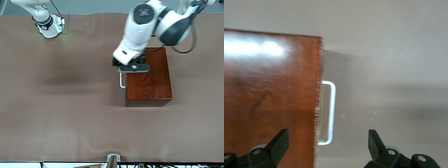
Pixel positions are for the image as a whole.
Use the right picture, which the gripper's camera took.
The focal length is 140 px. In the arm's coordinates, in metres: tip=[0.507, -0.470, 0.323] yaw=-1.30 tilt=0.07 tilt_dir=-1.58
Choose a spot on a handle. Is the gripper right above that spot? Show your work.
Handle: pixel (331, 112)
Where the gripper would land: (328, 93)
Gap right in the image ~ 0.011 m
Gap up in the image ~ -0.073 m
Image right, in the arm's axes = (cos(yaw), sin(yaw)) = (cos(-1.30), sin(-1.30)) = (0.267, -0.964)
Image up, in the arm's axes = (-sin(yaw), cos(yaw)) = (0.964, 0.267)
Move = gap right * image right + gap up * image up = 0.011 * (0.267, -0.964) + (-0.073) * (0.964, 0.267) = (-0.067, -0.030) m
Goal = tip + move = (0.507, -0.470) + (-0.067, -0.030) = (0.440, -0.500) m
Length of the move = sqrt((-0.067)**2 + (-0.030)**2) = 0.073 m
Lined up (within 0.02 m)? 0.073 >= 0.02, so no
